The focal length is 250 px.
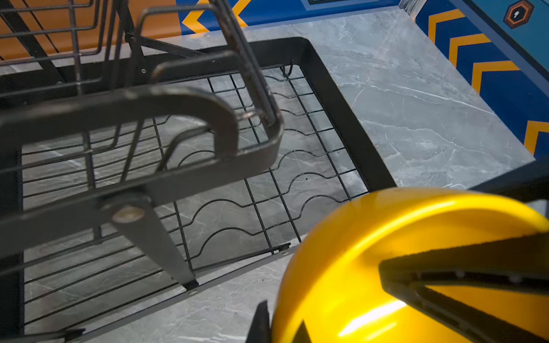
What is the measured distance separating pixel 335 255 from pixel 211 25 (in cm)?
53.4

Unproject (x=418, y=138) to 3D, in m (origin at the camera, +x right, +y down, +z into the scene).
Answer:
(0.259, -0.056, 0.438)

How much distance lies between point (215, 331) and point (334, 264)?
0.26 meters

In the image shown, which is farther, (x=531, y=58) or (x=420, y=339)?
(x=531, y=58)

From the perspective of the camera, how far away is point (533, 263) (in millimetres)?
71

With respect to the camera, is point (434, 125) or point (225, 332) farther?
point (434, 125)

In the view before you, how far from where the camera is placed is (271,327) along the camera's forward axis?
3.02 inches

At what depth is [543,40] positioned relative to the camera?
1.511 feet

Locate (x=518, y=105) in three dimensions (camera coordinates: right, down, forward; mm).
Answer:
(525, -131, 520)

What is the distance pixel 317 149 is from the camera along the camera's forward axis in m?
0.38

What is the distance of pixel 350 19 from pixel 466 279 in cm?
60.7

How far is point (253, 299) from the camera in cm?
28.5

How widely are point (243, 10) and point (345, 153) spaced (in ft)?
1.13

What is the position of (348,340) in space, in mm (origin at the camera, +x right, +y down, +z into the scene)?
(38, 80, 122)

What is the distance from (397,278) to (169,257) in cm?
11.0

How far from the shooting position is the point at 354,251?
0.221ft

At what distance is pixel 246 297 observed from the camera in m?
0.28

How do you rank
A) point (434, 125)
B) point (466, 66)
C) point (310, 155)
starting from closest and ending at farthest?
point (310, 155)
point (434, 125)
point (466, 66)

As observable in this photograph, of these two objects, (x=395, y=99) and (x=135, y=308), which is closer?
(x=135, y=308)

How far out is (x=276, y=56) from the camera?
410 mm

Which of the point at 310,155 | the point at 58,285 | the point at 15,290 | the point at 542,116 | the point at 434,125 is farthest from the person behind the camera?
the point at 542,116

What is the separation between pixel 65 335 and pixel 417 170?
473 millimetres

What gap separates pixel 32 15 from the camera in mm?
361
